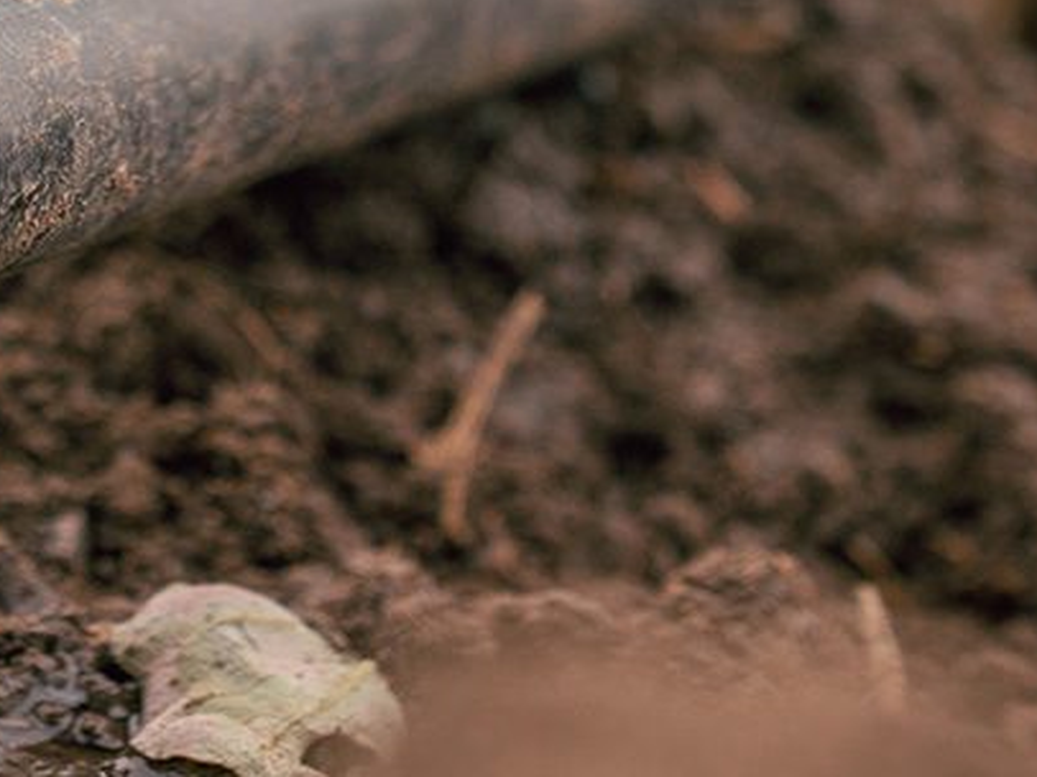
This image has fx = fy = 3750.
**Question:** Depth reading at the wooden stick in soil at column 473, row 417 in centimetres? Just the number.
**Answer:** 25.6

